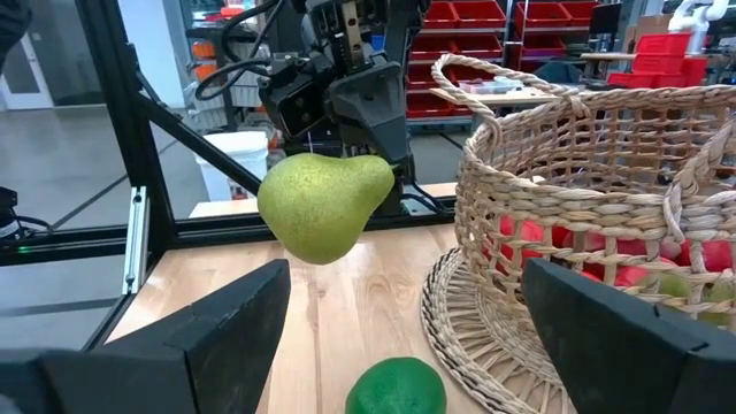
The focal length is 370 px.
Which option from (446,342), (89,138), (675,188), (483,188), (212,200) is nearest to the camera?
(675,188)

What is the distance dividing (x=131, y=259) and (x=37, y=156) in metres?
4.540

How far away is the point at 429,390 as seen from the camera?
274 mm

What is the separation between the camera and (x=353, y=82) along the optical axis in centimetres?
28.4

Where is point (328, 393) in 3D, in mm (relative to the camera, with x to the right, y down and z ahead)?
(-37, 166, 331)

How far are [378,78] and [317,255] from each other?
0.146 metres

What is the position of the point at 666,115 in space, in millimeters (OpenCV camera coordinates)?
(321, -101, 398)

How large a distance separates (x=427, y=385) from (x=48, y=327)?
200.8 centimetres

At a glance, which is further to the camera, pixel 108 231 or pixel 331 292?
pixel 108 231

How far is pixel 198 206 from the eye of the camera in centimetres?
69.9

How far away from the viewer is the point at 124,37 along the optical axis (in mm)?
455

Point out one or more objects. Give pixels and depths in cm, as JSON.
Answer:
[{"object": "pear", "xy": [316, 207], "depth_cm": 22.9}]

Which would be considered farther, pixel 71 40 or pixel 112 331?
pixel 71 40

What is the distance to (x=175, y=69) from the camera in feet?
13.988

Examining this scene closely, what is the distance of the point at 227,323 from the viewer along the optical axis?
2.73 inches

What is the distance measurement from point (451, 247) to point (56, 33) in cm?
594.6

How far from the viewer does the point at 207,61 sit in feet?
7.221

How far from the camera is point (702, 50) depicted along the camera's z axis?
2574 millimetres
